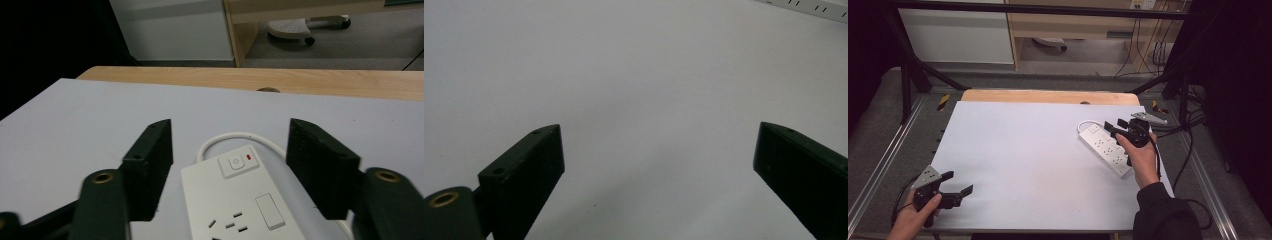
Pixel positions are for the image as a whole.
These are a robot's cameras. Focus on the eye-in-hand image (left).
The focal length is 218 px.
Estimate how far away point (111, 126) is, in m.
0.369
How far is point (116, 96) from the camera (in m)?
0.439
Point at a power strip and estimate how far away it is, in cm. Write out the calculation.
Pixel: (240, 210)
Edges: (187, 208), (278, 191)
Size in the image = sqrt((278 - 187)**2 + (208 - 191)**2) = 93 px
Physical size ~ 8.4 cm
Depth = focal length * physical size / size in the image = 218 * 8.4 / 93 = 19.7 cm
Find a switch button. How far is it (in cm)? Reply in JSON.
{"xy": [239, 162], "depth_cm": 22.2}
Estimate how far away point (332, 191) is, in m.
0.071
